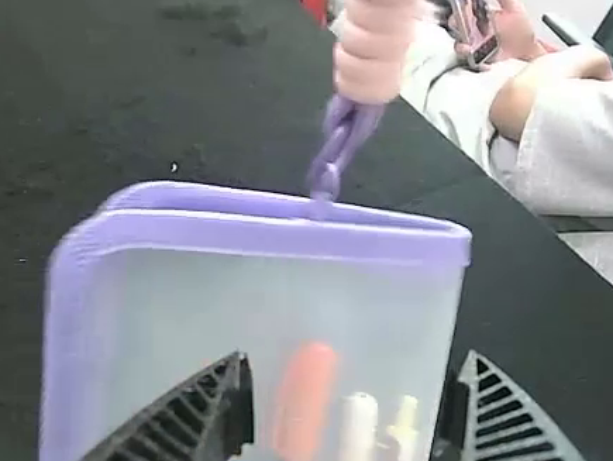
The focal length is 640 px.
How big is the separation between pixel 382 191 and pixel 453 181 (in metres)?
0.069

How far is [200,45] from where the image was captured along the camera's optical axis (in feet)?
1.892

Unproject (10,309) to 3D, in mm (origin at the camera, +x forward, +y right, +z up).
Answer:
(348, -162, -43)

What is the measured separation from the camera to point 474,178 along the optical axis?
0.536 meters

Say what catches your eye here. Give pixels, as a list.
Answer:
- orange pen (306, 402)
- pink bead charm (379, 7)

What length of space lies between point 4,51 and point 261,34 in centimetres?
22.7

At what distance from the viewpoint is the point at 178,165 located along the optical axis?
0.461m

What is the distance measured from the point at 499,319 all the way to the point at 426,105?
0.504m

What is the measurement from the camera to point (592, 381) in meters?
0.413

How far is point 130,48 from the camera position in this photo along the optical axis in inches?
21.53

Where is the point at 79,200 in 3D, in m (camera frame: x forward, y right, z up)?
(0.415, -0.147, 0.019)

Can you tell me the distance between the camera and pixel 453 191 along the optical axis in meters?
0.517

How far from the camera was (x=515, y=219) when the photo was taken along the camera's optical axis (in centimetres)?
51.1

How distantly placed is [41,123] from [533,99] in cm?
53.9

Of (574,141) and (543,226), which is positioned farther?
(574,141)

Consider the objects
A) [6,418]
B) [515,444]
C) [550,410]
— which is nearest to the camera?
[515,444]

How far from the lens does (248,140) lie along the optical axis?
19.67 inches
